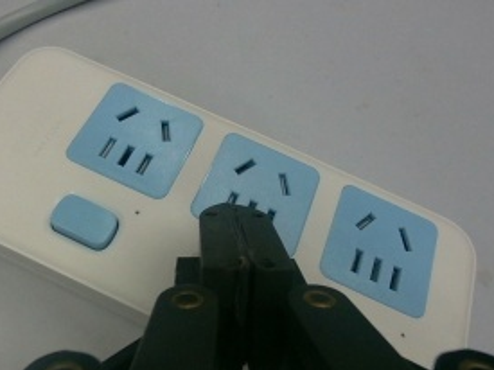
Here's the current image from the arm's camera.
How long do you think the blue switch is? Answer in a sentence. Physically, the blue switch is about 1.9 cm in length.
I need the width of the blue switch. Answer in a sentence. The blue switch has a width of 1.1 cm.
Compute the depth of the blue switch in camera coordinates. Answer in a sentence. In this image, the depth of the blue switch is roughly 11.0 cm.
